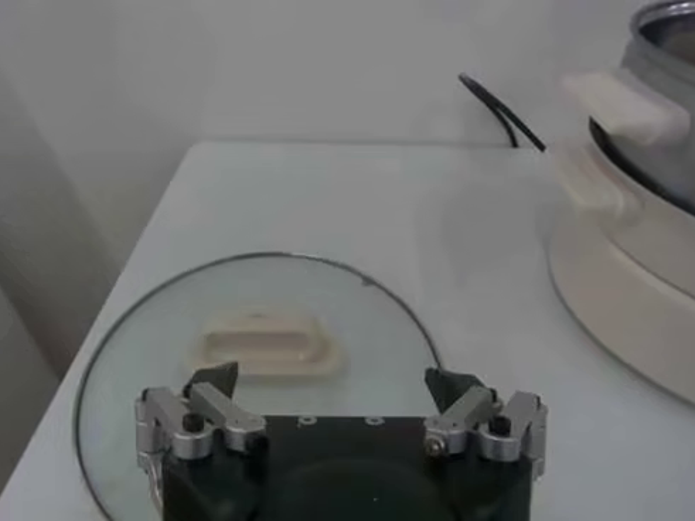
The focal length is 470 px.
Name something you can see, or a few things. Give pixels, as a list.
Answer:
- flat glass lid [150,340]

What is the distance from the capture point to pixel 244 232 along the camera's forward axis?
496mm

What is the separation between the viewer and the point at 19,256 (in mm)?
766

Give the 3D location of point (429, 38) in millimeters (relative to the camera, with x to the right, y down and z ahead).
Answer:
(96, -263, 563)

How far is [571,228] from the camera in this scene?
0.436 metres

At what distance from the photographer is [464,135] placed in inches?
25.37

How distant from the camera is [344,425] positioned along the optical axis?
0.159 metres

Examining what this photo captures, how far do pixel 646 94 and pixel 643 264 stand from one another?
0.385ft

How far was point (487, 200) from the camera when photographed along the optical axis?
559 millimetres

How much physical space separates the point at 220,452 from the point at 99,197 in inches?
26.34

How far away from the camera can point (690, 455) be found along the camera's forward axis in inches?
13.44

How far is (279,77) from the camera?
0.587 metres

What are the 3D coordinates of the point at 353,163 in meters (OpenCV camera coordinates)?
(0.006, -0.126, 0.609)

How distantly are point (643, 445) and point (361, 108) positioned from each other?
0.467 metres

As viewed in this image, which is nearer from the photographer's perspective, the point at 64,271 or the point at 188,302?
the point at 188,302

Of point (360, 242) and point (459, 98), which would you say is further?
point (459, 98)

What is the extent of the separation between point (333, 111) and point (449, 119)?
15.4cm

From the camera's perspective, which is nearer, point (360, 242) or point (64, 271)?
point (360, 242)
